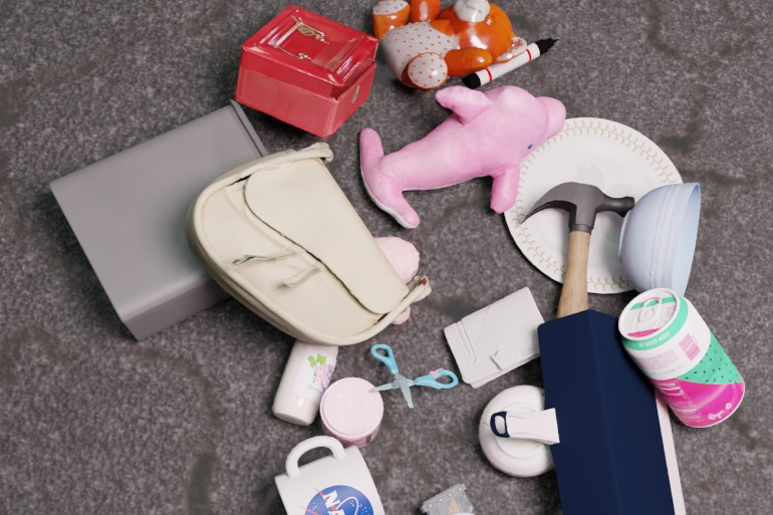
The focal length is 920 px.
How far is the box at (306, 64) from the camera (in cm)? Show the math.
Endpoints: (241, 44), (368, 95)
Real size ≈ 16.0 cm
Size in pixels = √((368 - 241)² + (95 - 44)²) = 137 px
Depth = focal length · real size / size in pixels = 920 · 16.0 / 137 = 107.4 cm
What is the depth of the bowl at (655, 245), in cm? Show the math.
Endpoints: (679, 183), (680, 294)
Real size ≈ 13.1 cm
Size in pixels = √((680 - 679)² + (294 - 183)²) = 111 px
Depth = focal length · real size / size in pixels = 920 · 13.1 / 111 = 108.6 cm
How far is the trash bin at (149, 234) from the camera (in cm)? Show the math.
Endpoints: (79, 245), (267, 150)
Real size ≈ 23.6 cm
Size in pixels = √((267 - 79)² + (245 - 150)²) = 211 px
Depth = focal length · real size / size in pixels = 920 · 23.6 / 211 = 102.9 cm
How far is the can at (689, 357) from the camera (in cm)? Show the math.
Endpoints: (635, 296), (727, 418)
Real size ≈ 17.3 cm
Size in pixels = √((727 - 635)² + (418 - 296)²) = 153 px
Depth = focal length · real size / size in pixels = 920 · 17.3 / 153 = 104.0 cm
